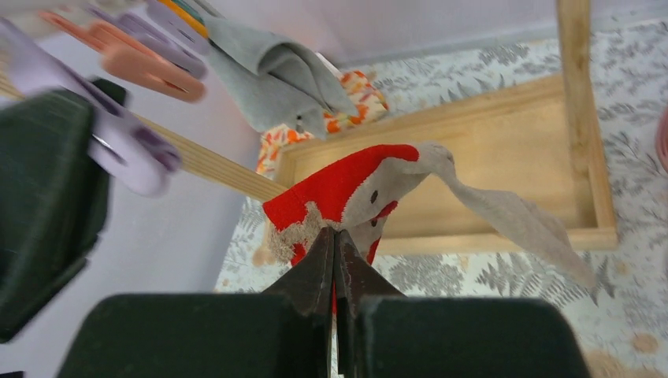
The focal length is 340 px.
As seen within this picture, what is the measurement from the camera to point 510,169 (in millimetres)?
504

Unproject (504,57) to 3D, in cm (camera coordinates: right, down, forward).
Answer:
(28.4, -22.9, 57.4)

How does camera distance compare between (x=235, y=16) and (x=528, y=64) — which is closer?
(x=528, y=64)

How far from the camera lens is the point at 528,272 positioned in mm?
452

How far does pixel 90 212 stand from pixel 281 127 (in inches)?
26.37

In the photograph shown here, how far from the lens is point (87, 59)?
1.989ft

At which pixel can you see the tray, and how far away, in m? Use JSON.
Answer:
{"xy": [488, 157], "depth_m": 0.529}

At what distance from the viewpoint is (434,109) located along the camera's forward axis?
1.862ft

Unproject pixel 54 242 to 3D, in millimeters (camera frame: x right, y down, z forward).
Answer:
(-99, 17, 118)

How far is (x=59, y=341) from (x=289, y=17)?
2.533ft

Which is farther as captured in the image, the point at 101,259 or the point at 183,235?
the point at 183,235

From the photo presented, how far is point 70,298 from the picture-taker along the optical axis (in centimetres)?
62.9

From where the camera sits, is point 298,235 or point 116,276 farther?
point 116,276

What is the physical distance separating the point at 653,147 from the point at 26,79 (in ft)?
1.904

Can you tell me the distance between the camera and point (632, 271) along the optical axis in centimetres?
39.1

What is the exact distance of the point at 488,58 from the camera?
59.2cm

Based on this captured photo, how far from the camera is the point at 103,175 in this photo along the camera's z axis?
13.4cm

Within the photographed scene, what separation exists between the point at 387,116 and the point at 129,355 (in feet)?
2.224
